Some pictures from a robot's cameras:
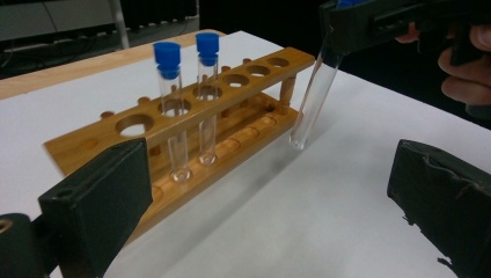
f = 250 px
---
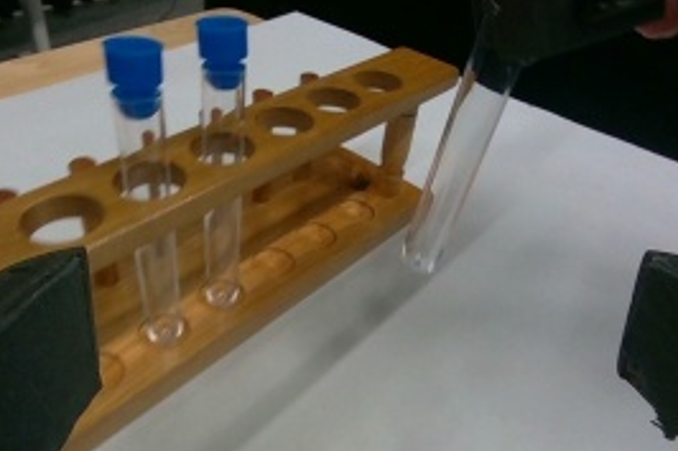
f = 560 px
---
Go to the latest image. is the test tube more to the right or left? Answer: left
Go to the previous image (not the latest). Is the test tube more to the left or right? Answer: left
